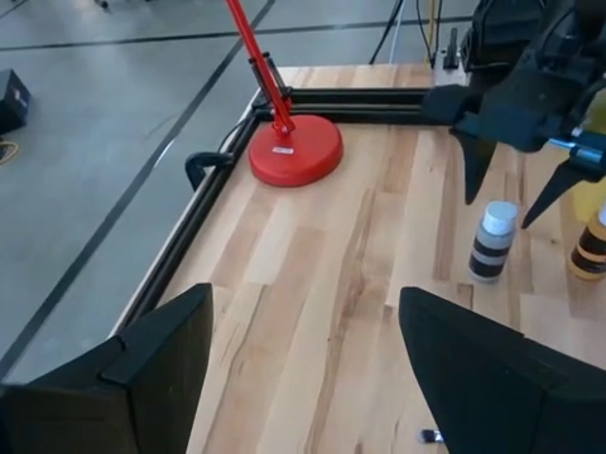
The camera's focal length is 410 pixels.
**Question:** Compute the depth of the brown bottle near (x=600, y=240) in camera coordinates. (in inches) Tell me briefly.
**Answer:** Looking through the camera, the brown bottle near (x=600, y=240) is about 15.8in away.

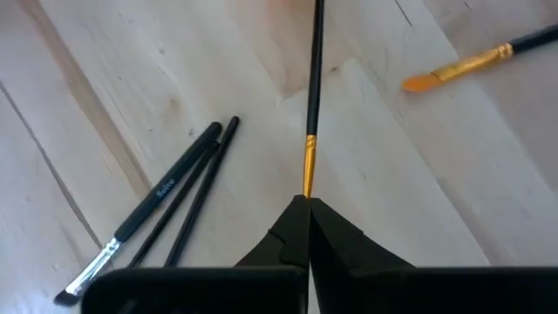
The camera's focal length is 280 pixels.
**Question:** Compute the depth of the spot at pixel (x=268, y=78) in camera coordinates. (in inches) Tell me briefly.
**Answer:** Looking through the camera, the spot at pixel (x=268, y=78) is about 6.1in away.

